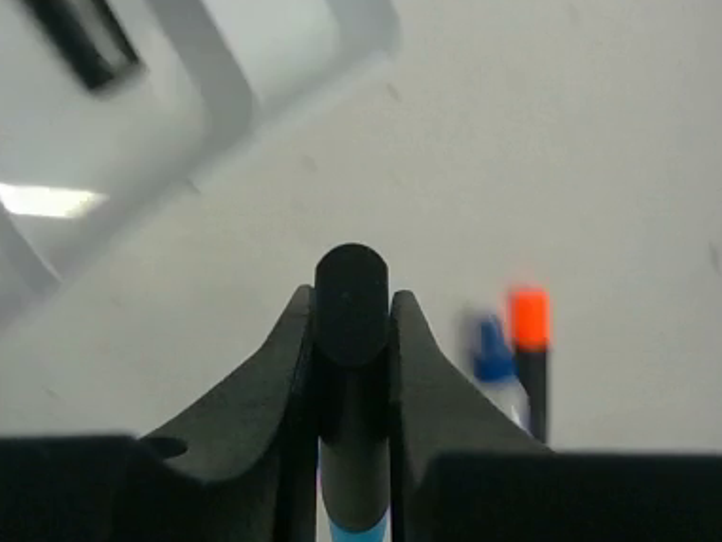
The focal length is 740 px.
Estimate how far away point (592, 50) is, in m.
0.55
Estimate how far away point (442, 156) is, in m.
0.43
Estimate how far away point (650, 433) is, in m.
0.60
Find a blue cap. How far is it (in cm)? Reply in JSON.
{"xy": [493, 366], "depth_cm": 42.9}
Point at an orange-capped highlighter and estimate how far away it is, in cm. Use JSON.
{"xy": [527, 300], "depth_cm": 47.1}
